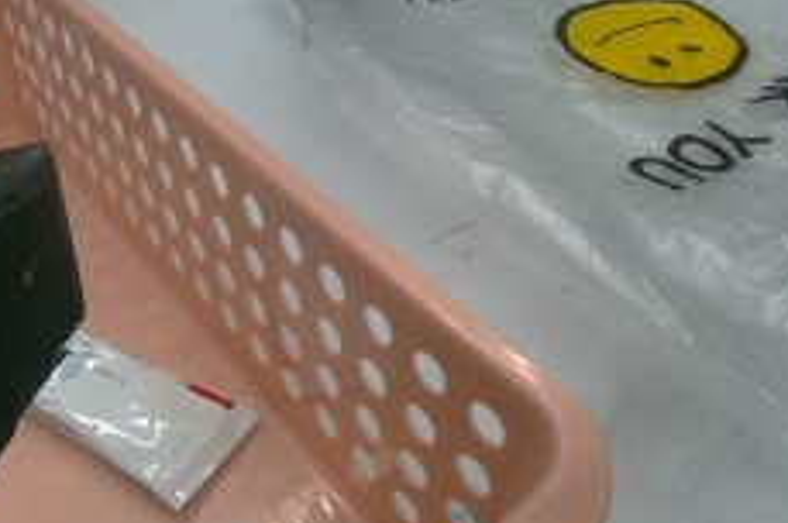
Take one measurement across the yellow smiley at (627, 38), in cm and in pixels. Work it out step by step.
Physical span ≈ 10.1 cm
Edges: (558, 32), (743, 49)
Span in pixels = √((743 - 558)² + (49 - 32)²) = 186 px
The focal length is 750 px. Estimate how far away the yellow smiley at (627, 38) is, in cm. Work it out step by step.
Distance from the camera = focal length · physical span / span in pixels = 750 · 10.1 / 186 = 40.7 cm
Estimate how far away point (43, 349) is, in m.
0.076
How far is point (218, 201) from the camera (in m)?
0.187
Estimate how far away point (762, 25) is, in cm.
41.9
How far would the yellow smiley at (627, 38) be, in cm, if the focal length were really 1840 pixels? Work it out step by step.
Distance from the camera = focal length · physical span / span in pixels = 1840 · 10.1 / 186 = 99.9 cm
